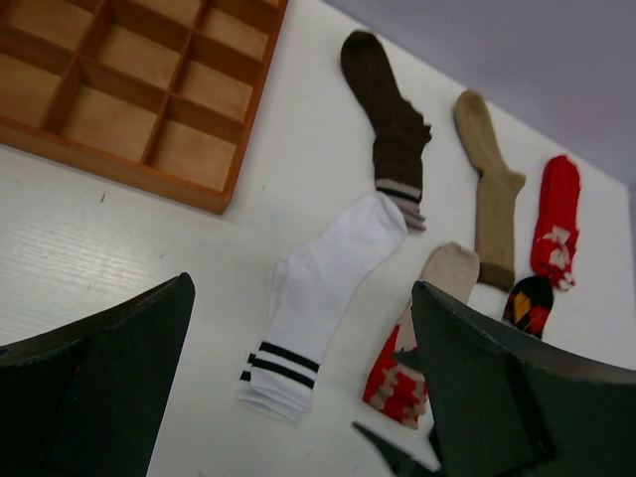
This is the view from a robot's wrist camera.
[request] How close are the fingertips to the white sock at [314, 283], distance-wise? Measure in centimetres. Tell me briefly.
[reply] Straight-line range from the fingertips to the white sock at [314, 283]: 30.3 centimetres.
